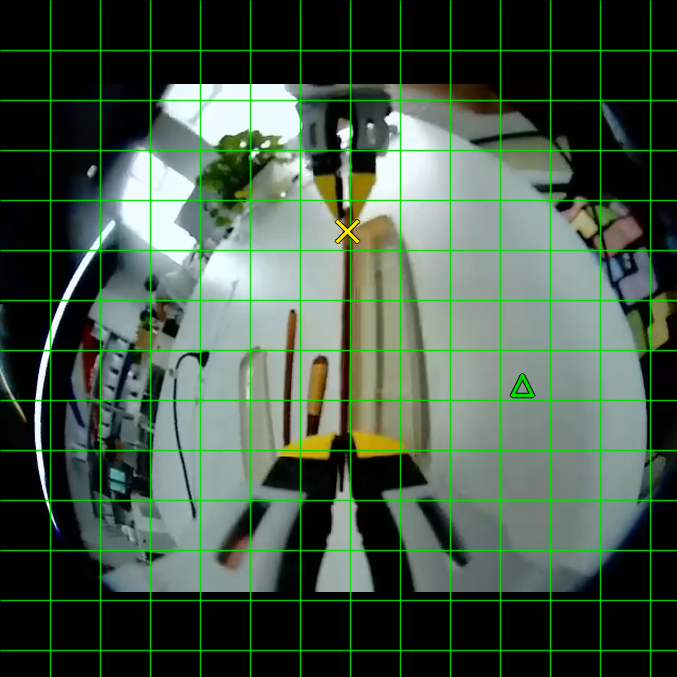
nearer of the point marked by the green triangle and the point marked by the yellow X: the point marked by the green triangle
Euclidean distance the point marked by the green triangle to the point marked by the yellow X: 18 cm
